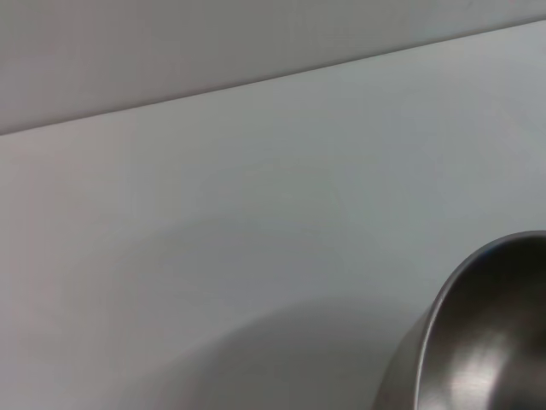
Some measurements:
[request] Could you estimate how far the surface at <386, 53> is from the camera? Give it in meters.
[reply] I'd say 0.461 meters.
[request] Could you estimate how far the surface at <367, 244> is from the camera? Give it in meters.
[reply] I'd say 0.345 meters.
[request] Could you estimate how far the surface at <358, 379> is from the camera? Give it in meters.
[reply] I'd say 0.295 meters.
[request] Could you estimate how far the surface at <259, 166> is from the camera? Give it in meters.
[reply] I'd say 0.363 meters.
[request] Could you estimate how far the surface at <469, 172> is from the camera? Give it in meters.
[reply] I'd say 0.398 meters.
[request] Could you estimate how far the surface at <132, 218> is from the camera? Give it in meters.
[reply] I'd say 0.319 meters.
